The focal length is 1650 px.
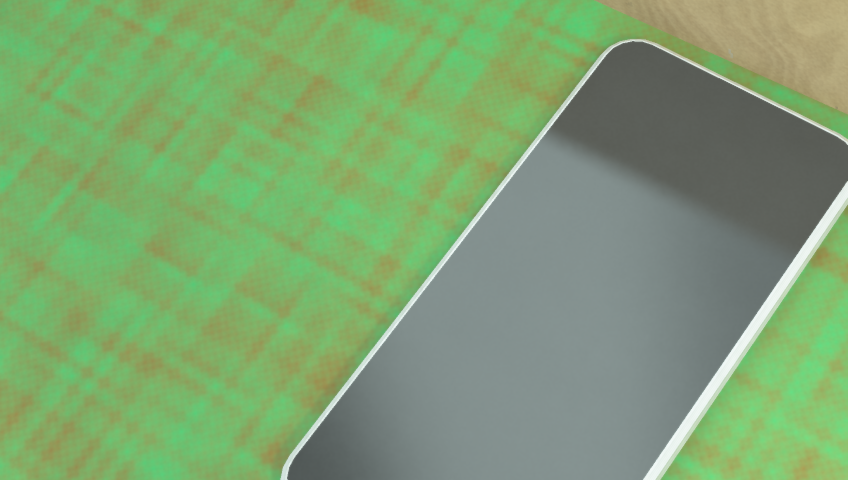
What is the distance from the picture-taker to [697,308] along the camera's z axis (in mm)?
403

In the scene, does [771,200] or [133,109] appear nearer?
[771,200]

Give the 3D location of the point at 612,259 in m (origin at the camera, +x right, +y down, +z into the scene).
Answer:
(0.047, 0.005, 0.412)

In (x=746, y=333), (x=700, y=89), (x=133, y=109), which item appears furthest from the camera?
(x=133, y=109)

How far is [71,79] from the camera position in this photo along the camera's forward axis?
0.471 metres

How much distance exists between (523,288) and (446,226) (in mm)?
32

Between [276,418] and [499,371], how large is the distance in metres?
0.058

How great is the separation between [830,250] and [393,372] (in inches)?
4.49

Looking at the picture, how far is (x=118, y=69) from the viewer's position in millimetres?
471

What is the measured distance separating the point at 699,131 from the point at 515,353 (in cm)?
7.8

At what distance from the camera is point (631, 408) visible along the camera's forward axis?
39.2cm

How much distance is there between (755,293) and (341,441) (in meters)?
0.107

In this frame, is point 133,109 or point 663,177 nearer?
point 663,177

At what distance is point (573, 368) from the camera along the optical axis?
1.310 feet

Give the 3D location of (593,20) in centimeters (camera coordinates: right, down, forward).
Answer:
(4.7, -6.1, 45.7)

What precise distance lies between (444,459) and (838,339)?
10.1 centimetres

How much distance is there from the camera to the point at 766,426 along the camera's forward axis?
39.4 centimetres

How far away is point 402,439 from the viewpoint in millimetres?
396

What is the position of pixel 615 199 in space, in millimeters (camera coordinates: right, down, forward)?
(49, -10, 420)

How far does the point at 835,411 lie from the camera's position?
394 mm

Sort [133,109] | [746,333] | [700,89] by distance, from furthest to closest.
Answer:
[133,109] → [700,89] → [746,333]

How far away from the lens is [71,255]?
44.3 cm

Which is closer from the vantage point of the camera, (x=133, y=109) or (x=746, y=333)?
(x=746, y=333)
